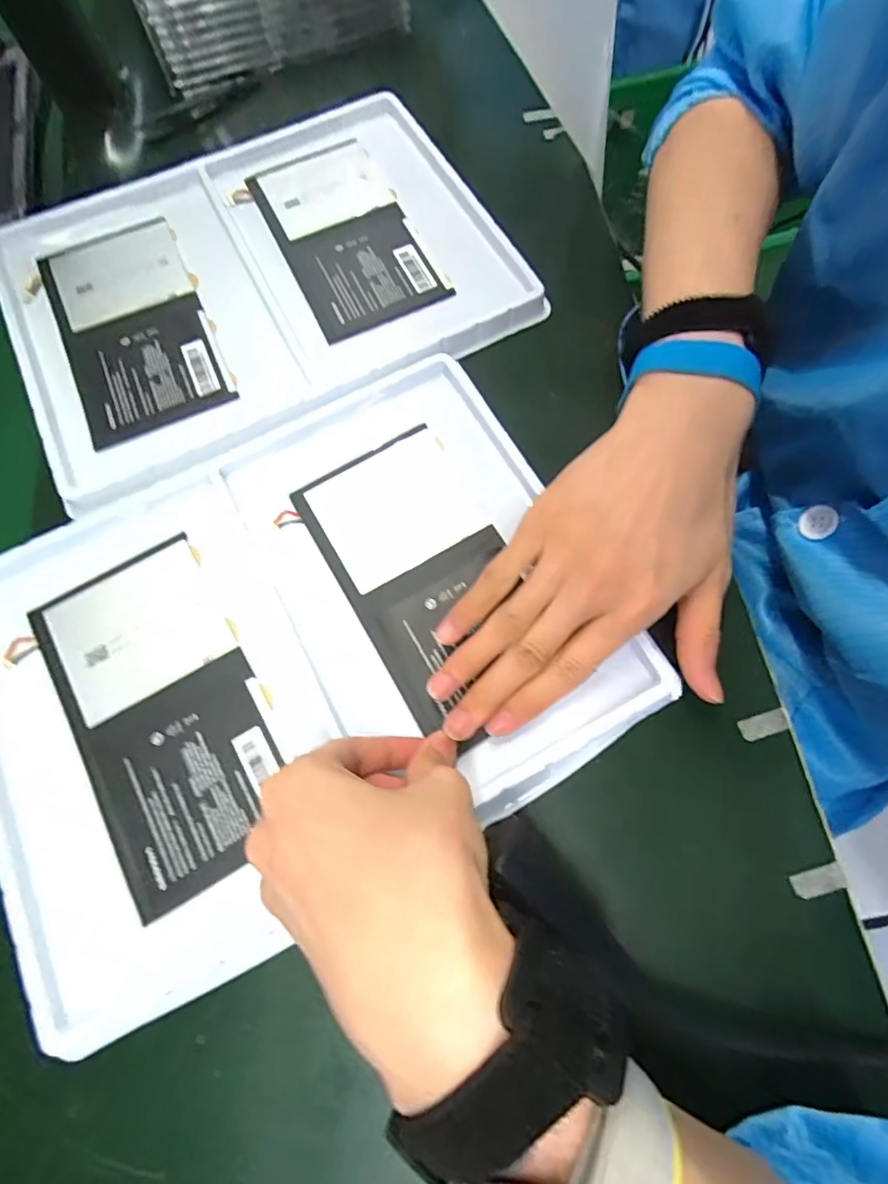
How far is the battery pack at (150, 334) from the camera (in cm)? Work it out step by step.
Opposite edges: (95, 239), (168, 425)
True span ≈ 13.2 cm
Apparent span = √((168 − 95)² + (425 − 239)²) = 200 px
Focal length ≈ 530 px
Distance from the camera = focal length × true span / apparent span = 530 × 13.2 / 200 = 35.0 cm
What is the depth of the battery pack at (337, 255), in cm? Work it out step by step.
Opposite edges: (304, 156), (391, 322)
True span ≈ 13.1 cm
Apparent span = √((391 − 304)² + (322 − 156)²) = 187 px
Distance from the camera = focal length × true span / apparent span = 530 × 13.1 / 187 = 37.1 cm
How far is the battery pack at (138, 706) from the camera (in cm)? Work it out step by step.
Opposite edges: (110, 568), (226, 877)
True span ≈ 16.7 cm
Apparent span = √((226 − 110)² + (877 − 568)²) = 330 px
Distance from the camera = focal length × true span / apparent span = 530 × 16.7 / 330 = 26.8 cm
